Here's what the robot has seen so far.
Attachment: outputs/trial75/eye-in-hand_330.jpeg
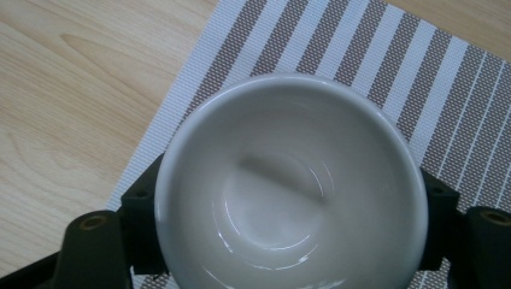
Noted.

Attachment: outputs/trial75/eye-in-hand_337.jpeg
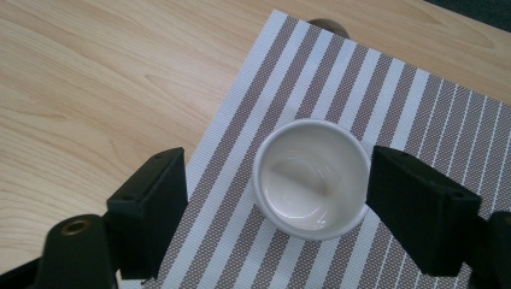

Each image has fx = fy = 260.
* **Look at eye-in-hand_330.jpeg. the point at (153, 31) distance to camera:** 15.3 centimetres
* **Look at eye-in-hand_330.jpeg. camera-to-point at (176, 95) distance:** 15.0 centimetres
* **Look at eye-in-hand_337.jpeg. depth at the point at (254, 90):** 22.0 centimetres
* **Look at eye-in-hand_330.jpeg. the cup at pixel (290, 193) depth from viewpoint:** 11.6 centimetres
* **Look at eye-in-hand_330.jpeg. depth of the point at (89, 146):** 14.4 centimetres
